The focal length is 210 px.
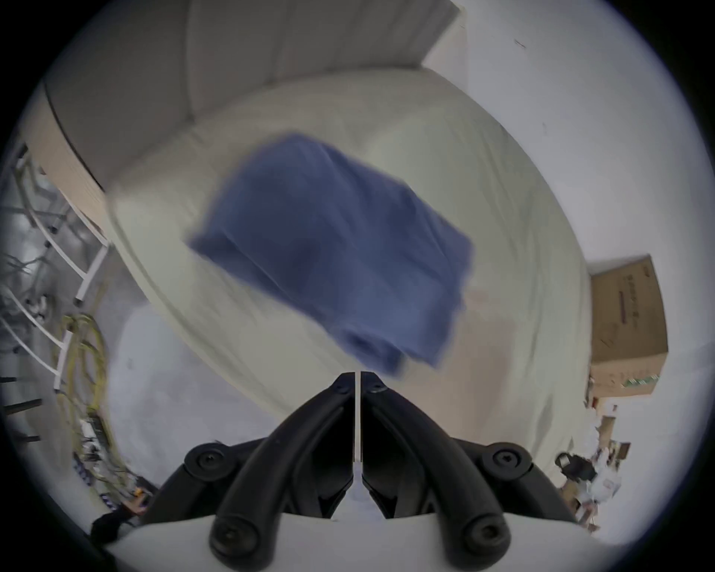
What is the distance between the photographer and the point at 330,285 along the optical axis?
195mm

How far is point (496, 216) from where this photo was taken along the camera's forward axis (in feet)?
1.088

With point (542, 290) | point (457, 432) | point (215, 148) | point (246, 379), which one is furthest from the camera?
point (542, 290)

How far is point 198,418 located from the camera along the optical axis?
0.134 m

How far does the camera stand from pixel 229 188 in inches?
6.95

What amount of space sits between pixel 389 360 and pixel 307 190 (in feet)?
0.636

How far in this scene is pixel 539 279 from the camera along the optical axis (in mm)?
365

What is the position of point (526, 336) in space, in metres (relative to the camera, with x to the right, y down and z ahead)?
(0.311, 0.091, 0.304)

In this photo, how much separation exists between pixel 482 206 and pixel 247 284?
382 mm

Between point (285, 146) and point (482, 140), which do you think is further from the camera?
point (482, 140)

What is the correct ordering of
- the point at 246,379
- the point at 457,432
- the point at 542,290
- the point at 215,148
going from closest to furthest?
the point at 246,379, the point at 215,148, the point at 457,432, the point at 542,290

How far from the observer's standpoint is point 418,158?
0.929ft

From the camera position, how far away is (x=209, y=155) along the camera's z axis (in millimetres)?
173

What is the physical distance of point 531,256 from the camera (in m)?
0.367

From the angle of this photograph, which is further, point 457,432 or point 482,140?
point 482,140

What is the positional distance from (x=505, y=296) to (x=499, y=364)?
110 millimetres

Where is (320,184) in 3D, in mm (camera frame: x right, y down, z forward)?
(-40, -112, 212)

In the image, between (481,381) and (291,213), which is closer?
(291,213)

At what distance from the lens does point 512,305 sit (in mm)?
298

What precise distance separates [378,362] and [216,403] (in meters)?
0.159

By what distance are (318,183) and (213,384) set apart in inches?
8.93

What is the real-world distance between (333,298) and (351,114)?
290 mm

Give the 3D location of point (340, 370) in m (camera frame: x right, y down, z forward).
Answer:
(-0.015, 0.074, 0.179)
